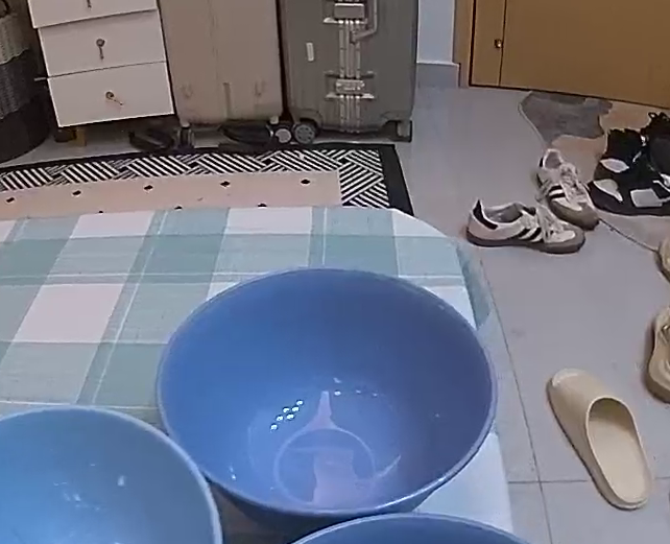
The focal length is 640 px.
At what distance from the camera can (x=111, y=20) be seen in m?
1.764

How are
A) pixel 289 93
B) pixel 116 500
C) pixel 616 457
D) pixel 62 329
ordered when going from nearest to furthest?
pixel 116 500
pixel 62 329
pixel 616 457
pixel 289 93

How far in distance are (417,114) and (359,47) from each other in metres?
0.467

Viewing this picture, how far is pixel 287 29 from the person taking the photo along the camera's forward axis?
1789 millimetres

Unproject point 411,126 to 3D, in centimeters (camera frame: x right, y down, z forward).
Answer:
(24.9, -46.5, 199.8)

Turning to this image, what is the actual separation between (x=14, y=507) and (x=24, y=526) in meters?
0.013

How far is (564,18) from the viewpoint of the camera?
7.559 feet

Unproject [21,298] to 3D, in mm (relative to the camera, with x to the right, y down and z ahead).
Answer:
(-295, 17, 554)

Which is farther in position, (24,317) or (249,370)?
(24,317)

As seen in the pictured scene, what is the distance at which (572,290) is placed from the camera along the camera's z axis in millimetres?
1409

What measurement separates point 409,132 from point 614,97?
1130 mm

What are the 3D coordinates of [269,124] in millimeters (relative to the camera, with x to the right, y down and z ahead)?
(-192, -461, 1952)

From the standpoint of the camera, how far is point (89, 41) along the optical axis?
1801 mm

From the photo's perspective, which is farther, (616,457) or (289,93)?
(289,93)

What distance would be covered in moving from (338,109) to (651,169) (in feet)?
3.142

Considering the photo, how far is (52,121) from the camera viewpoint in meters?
2.139

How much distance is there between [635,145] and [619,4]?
823 mm

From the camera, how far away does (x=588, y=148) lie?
203.9 cm

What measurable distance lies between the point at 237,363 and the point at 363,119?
1652mm

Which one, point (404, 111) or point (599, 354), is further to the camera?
point (404, 111)

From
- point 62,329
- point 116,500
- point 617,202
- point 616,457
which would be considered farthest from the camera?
point 617,202

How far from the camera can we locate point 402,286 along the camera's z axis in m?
0.413

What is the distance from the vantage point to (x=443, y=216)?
64.94 inches
